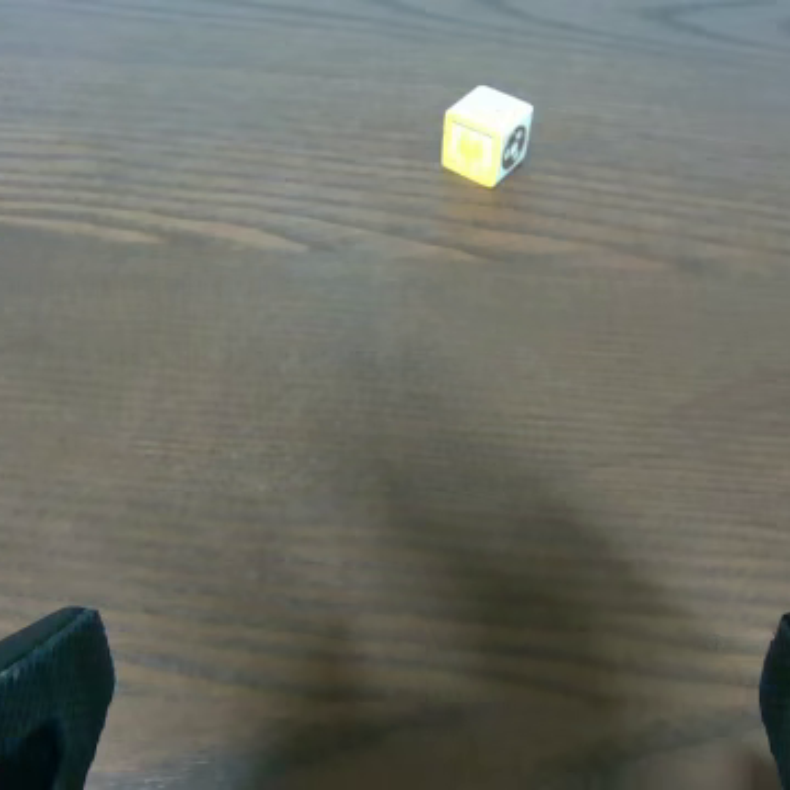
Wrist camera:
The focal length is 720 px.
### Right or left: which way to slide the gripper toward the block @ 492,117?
right

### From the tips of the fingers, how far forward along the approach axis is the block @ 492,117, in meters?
0.272

